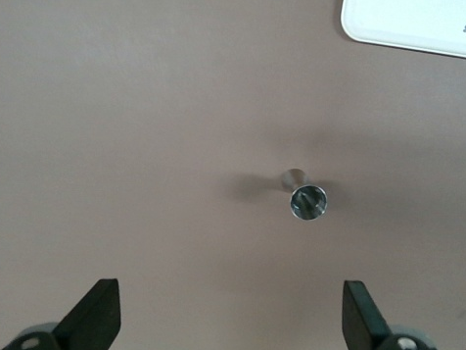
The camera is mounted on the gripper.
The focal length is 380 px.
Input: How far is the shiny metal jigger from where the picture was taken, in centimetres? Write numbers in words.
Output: forty-nine centimetres
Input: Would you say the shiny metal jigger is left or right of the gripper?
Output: right
